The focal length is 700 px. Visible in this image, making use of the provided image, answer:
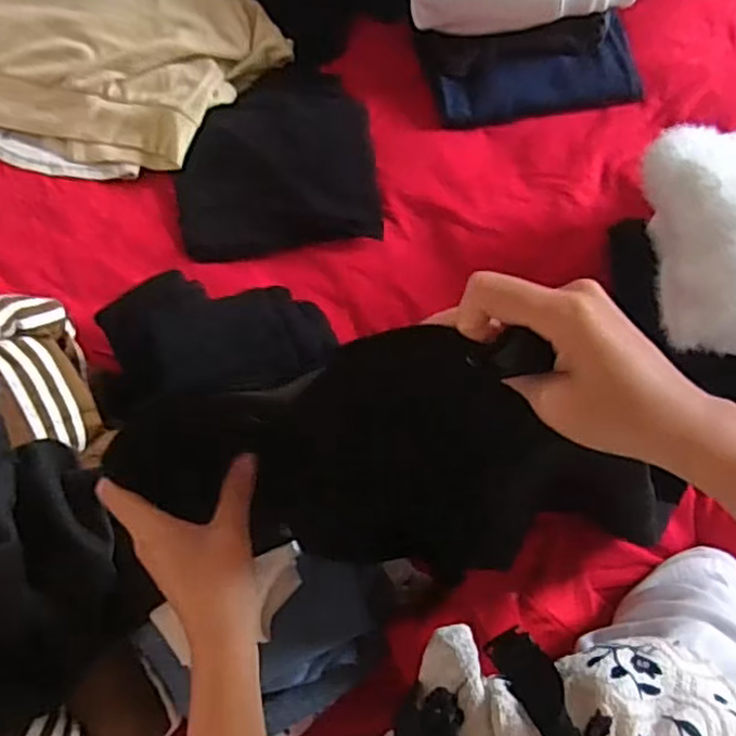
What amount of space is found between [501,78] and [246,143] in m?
0.360

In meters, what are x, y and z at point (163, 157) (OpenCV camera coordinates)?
(-0.256, -0.261, 1.004)

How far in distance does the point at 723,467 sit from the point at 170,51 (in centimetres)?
94.1

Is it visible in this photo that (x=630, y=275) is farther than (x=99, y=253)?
No

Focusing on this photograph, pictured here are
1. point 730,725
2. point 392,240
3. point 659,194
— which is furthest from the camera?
point 392,240

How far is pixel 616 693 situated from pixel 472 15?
877 mm

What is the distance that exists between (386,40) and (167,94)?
1.006 feet

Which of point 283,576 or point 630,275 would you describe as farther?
point 630,275

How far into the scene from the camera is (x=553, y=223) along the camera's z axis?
940mm

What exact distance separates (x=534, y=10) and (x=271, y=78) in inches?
14.36

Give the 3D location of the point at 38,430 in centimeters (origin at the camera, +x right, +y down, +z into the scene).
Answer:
(-28.3, 6.1, 65.4)

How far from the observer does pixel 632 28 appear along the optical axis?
1098mm

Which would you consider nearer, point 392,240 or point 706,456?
point 706,456

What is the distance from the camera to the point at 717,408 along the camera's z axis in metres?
0.288

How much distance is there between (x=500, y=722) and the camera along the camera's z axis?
381mm

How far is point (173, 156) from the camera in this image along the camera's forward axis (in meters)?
0.995

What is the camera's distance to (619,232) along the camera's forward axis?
911mm

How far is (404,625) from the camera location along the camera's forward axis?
666 mm

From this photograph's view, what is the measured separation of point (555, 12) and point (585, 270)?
345 millimetres

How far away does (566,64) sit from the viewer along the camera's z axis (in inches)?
40.53

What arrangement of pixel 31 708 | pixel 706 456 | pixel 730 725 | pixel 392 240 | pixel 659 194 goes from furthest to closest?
pixel 392 240
pixel 659 194
pixel 31 708
pixel 730 725
pixel 706 456

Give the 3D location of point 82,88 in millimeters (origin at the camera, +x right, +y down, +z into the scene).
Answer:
(-348, -340, 1001)

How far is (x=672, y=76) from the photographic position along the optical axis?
40.86 inches
